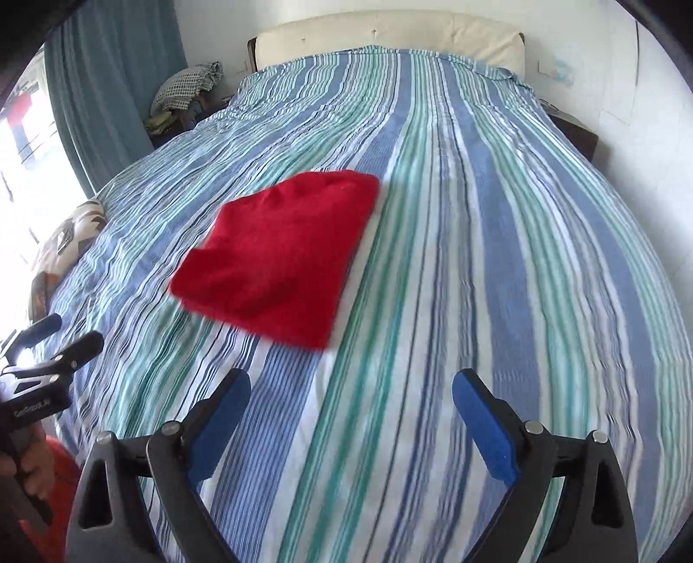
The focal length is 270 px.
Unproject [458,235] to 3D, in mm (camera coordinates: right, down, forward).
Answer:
(127, -72, 284)

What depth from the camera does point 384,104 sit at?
0.76 metres

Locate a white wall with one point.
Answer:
[650, 130]

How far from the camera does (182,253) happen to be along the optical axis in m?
0.33

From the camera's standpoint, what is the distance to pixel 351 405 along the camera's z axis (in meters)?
0.19

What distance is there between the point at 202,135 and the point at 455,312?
1.19m

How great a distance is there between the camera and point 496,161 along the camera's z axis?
1.300 feet

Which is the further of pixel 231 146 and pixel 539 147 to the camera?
pixel 231 146

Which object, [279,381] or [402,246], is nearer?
[279,381]

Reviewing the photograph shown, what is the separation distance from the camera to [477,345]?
0.21m

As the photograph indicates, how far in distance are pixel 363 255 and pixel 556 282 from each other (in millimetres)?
223

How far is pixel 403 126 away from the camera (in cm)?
55.5

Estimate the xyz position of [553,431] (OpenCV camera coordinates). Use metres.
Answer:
(0.169, 0.111, 0.150)

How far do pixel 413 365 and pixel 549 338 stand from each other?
0.457ft

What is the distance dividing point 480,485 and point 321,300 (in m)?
0.21

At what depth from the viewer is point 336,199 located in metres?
0.34

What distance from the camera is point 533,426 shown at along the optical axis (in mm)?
63

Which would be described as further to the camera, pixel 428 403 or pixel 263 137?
pixel 263 137
